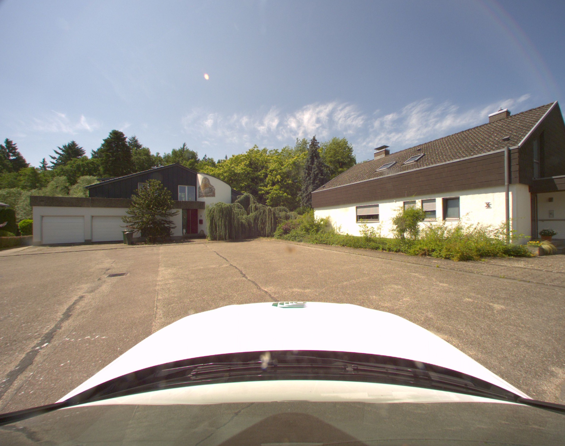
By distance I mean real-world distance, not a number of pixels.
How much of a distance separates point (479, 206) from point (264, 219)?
15757mm

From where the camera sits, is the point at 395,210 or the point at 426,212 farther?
the point at 395,210

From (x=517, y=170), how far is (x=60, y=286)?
1549cm

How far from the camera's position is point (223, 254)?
10379 mm

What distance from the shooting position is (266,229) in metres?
20.6

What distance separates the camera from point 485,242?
26.7 ft

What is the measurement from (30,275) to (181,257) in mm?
4437

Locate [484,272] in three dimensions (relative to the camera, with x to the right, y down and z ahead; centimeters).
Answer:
(522, 131, 557)

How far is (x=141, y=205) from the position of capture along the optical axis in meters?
16.5

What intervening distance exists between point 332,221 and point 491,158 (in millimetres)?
10384

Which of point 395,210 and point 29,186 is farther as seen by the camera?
point 29,186

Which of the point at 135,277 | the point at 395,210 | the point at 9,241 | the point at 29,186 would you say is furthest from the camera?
the point at 29,186

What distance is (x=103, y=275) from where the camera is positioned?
22.6 feet

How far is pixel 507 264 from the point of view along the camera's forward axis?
6376 mm

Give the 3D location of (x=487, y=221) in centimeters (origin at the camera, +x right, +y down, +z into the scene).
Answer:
(856, -1, 902)

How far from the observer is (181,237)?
64.2 feet

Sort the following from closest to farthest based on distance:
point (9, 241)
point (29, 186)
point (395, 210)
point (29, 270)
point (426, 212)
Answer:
1. point (29, 270)
2. point (426, 212)
3. point (395, 210)
4. point (9, 241)
5. point (29, 186)

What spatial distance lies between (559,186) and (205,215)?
22.8 meters

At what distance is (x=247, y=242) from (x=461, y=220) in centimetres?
1280

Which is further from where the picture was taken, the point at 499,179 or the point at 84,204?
the point at 84,204

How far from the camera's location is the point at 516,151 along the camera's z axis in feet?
26.8

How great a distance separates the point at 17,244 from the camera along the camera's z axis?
17658 millimetres

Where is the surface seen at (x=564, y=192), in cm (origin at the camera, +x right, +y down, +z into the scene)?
(1220, -125, 927)
